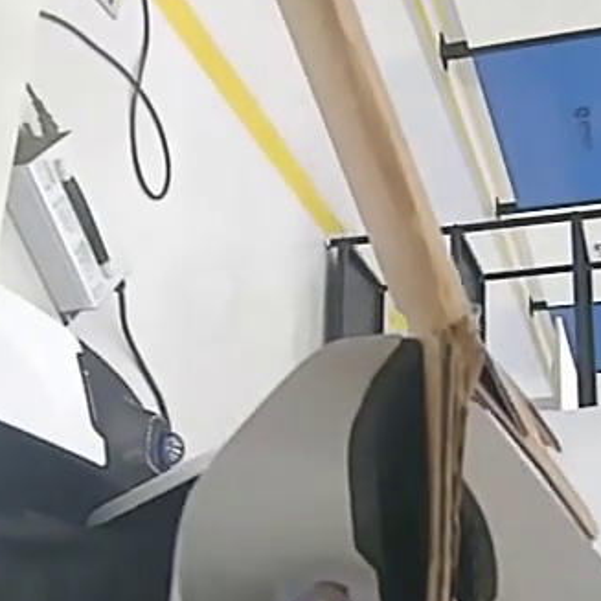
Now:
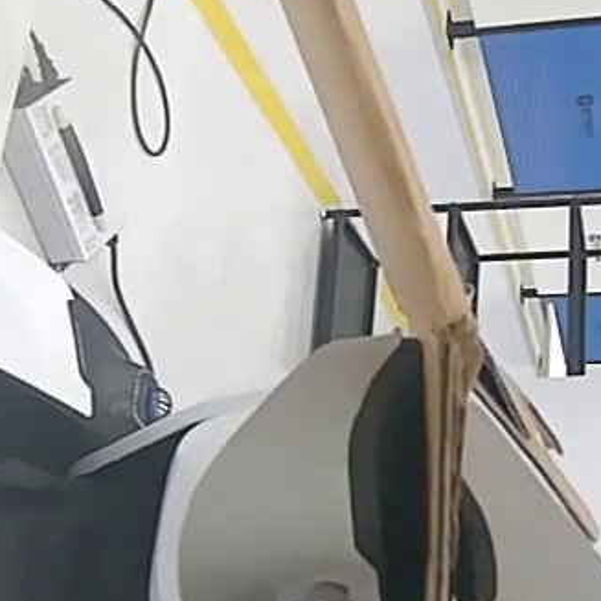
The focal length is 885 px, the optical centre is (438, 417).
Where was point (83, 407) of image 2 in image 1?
[97, 457]
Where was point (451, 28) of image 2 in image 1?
[444, 49]
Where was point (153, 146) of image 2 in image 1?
[155, 190]
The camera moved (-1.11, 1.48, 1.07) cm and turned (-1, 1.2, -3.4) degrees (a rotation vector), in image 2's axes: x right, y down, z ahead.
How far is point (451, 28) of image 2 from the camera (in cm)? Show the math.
Same point in image 1: (444, 49)
Lens distortion: small
Without the rotation = (444, 49) rotated by (1, -1.2, 3.4) degrees = (448, 31)
Parallax in x = 448 − 451 = -3 px, too small to triangulate
Estimated depth ≈ 403.0 cm
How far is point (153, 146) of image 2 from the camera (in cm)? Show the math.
Same point in image 1: (155, 190)
Lens distortion: small
Without the rotation = (155, 190) rotated by (1, -1.2, 3.4) degrees = (148, 155)
Parallax in y = 155 − 146 = 9 px, too small to triangulate
Estimated depth ≈ 170.0 cm
